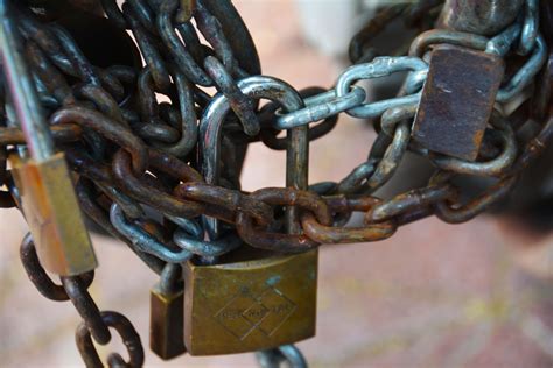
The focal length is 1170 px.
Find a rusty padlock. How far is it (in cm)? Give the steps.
Location: (249, 273)
Edge pixels: (246, 349), (260, 77)
Span in the image = sqrt((260 - 246)^2 + (349 - 77)^2) = 272 px
Physical span: about 10.2 cm
Distance = focal length * physical span / span in the image = 1170 * 10.2 / 272 = 43.9 cm
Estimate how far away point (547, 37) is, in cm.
41.4
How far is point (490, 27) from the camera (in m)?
0.41
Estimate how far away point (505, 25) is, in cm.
40.7
